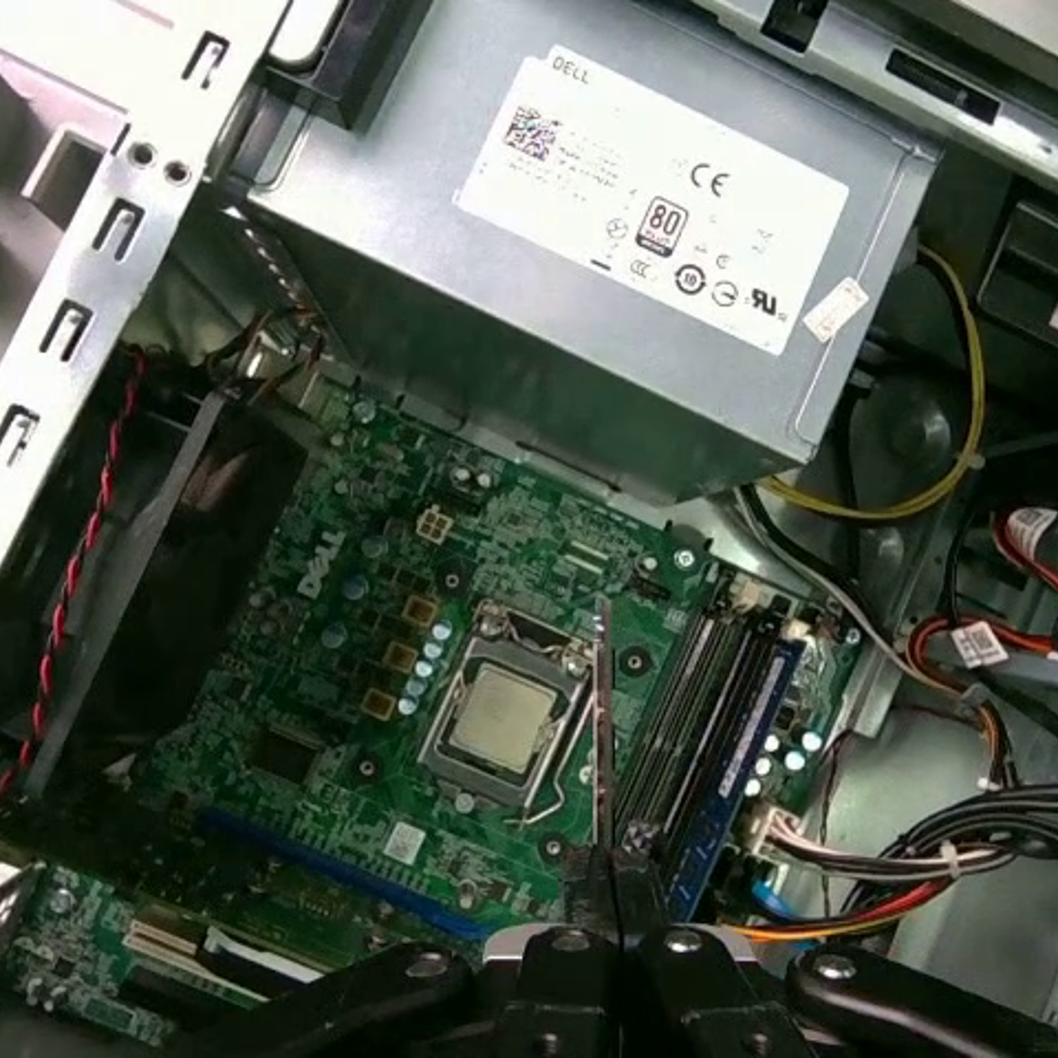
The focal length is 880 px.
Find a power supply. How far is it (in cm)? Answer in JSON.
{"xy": [580, 245], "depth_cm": 18.8}
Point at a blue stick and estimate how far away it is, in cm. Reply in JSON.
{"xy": [750, 752], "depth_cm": 30.6}
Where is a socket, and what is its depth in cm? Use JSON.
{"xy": [497, 730], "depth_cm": 31.9}
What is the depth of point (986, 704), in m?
0.314
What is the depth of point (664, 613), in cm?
33.2
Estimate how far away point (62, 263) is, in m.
0.163
